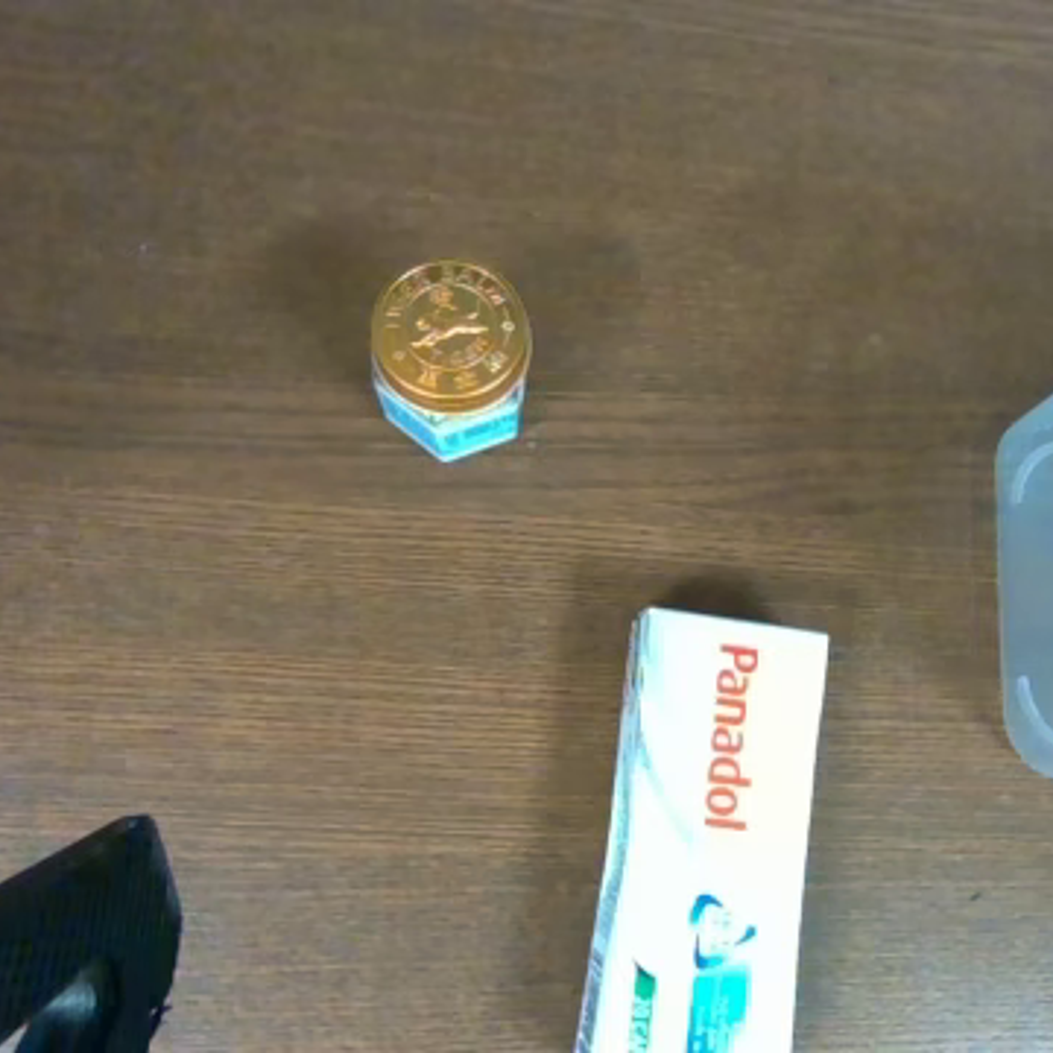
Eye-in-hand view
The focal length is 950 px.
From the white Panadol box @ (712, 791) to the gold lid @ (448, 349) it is 0.130 m.
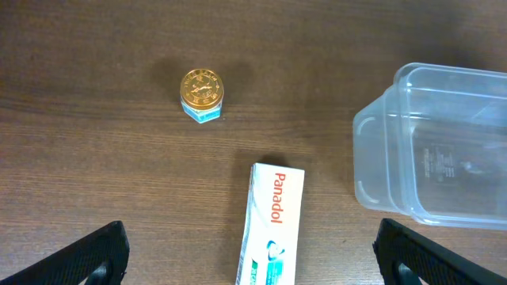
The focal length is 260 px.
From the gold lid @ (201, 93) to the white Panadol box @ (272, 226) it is 0.139 m.
